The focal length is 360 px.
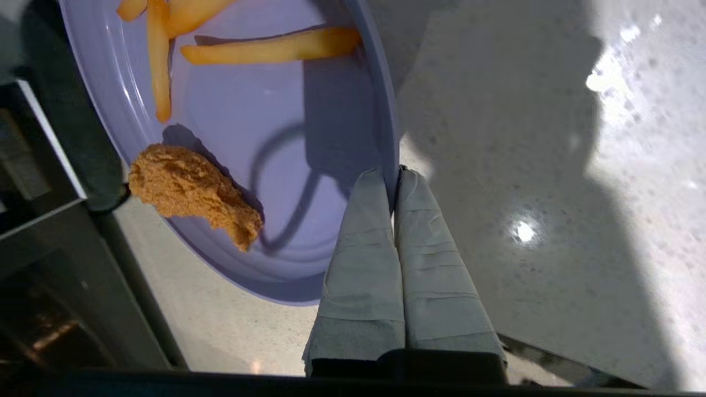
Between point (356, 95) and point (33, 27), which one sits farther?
point (33, 27)

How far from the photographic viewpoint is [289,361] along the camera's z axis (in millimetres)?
374

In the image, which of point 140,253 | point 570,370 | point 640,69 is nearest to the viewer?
point 640,69

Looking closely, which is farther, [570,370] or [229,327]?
[229,327]

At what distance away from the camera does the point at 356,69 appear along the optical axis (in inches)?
5.68

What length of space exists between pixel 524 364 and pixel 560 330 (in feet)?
0.14

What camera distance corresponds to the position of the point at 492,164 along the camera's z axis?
0.18 meters

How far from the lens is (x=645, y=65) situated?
0.14 meters

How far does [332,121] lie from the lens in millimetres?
162

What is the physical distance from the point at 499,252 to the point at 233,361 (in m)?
0.36

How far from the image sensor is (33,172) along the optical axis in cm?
26.5

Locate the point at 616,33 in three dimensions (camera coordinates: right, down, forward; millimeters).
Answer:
(105, -66, 139)

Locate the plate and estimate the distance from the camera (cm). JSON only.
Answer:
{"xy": [265, 160], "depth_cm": 19.5}

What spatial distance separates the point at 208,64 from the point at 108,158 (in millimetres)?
180

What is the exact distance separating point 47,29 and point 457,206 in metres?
0.31

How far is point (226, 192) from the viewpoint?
200 mm

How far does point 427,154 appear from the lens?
0.646 feet

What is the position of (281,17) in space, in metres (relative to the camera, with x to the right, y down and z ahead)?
(-0.033, -0.082, 0.159)
